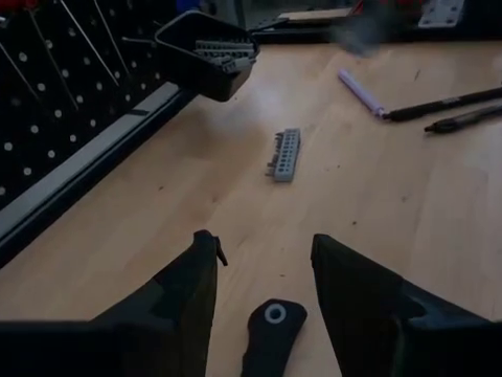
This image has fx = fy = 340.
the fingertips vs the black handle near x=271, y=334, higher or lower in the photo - higher
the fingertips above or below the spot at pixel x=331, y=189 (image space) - below
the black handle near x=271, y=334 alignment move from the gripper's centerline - right 1.6 centimeters, down 11.0 centimeters
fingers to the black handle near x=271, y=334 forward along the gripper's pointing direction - 8.2 centimeters
